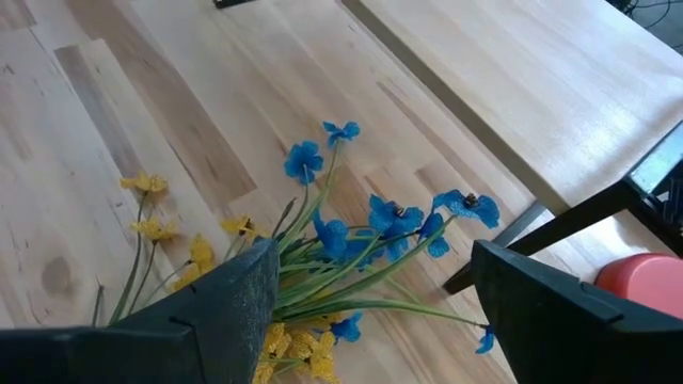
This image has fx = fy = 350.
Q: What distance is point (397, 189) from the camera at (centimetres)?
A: 33.4
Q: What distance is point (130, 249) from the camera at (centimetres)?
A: 26.0
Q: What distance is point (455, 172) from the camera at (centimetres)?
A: 35.8
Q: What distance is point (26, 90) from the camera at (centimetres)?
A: 30.7
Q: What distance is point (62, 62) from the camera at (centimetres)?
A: 32.7
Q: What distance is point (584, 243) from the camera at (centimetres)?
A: 34.7
